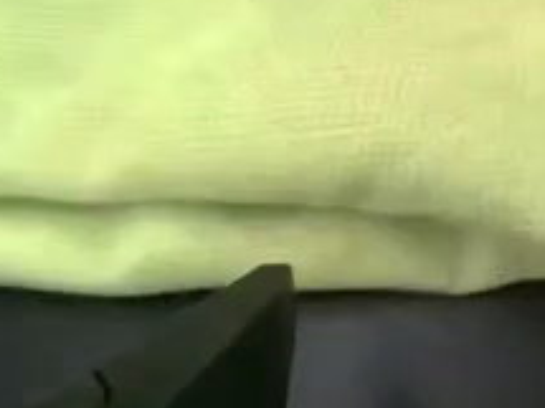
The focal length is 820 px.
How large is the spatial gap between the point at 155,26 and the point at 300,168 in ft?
0.129

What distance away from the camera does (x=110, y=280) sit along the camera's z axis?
0.148 m

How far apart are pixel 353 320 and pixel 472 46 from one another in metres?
0.051

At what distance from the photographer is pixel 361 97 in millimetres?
129

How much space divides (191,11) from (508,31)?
0.055 m

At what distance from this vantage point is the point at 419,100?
12.7 cm

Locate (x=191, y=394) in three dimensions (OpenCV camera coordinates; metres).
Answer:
(-0.007, 0.017, 0.075)

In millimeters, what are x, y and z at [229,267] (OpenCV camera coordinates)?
(-6, 11, 143)

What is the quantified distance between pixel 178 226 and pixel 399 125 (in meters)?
0.042

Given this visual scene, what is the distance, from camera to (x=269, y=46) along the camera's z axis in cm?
13.8

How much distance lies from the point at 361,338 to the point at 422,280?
0.049ft

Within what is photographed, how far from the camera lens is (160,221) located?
0.476 feet

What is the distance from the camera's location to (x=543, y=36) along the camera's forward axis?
0.127 meters

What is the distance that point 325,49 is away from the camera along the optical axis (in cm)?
13.4

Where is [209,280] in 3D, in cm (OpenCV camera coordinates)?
(-1.0, 1.3, 14.5)

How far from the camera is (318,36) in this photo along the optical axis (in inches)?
5.33

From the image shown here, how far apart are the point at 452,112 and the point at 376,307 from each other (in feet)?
0.123

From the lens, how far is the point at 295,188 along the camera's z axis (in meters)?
0.131
